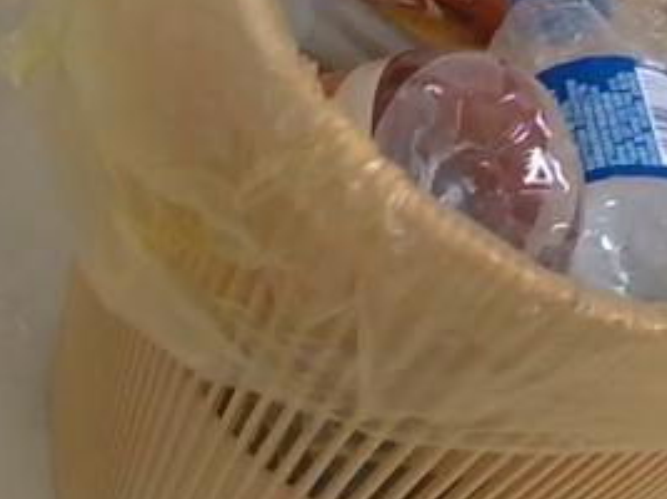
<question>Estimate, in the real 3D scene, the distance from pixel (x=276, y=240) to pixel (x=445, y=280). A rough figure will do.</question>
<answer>3 centimeters.</answer>
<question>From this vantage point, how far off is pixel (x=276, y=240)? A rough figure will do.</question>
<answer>17 centimeters.</answer>
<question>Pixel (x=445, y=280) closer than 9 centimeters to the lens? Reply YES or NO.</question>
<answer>NO.</answer>
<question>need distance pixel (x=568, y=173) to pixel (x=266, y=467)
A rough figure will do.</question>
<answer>10 centimeters.</answer>
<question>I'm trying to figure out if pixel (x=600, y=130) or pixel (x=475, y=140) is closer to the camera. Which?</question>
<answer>Pixel (x=475, y=140).</answer>
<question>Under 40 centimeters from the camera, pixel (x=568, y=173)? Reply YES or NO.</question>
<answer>YES.</answer>
